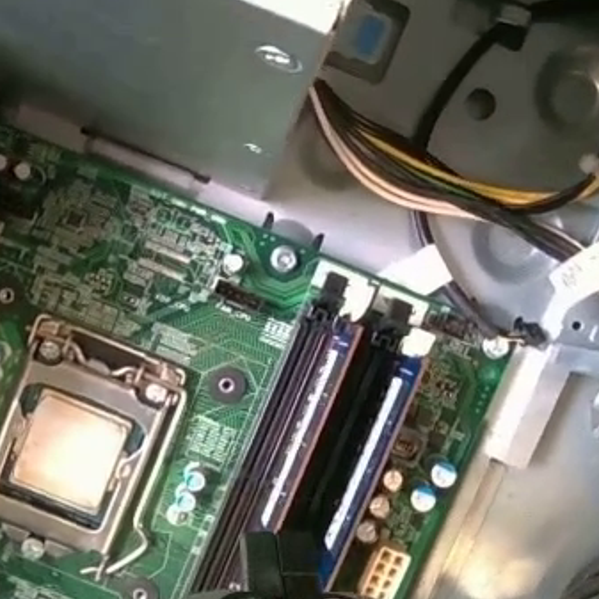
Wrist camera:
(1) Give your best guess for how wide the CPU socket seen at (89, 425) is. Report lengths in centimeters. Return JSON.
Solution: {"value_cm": 5.1}
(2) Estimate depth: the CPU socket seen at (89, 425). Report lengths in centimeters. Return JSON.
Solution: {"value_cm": 22.0}
